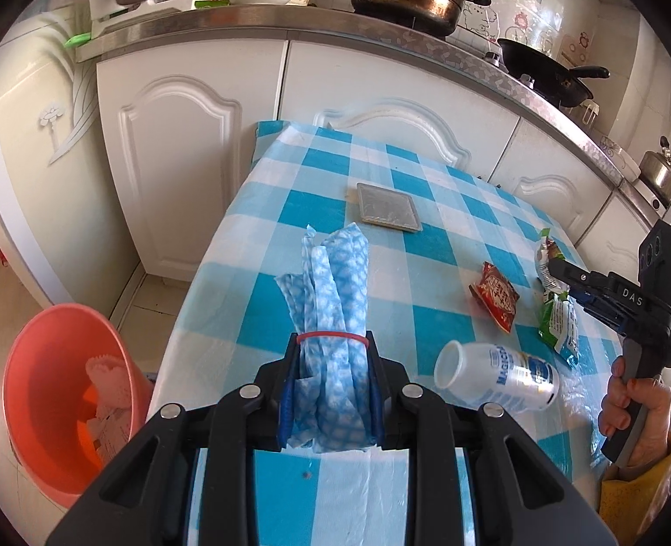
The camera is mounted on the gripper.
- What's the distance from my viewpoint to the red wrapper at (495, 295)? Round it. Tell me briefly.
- 0.20m from the camera.
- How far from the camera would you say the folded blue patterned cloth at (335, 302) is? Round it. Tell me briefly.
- Somewhere near 0.10m.
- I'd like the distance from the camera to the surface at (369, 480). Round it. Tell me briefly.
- 0.11m from the camera.
